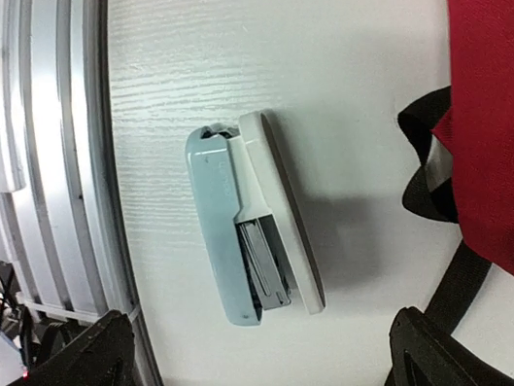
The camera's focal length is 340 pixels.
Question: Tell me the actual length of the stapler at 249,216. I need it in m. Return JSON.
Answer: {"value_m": 0.091}

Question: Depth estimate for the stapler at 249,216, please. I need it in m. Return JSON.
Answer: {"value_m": 0.144}

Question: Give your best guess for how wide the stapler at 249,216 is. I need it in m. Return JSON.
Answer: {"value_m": 0.043}

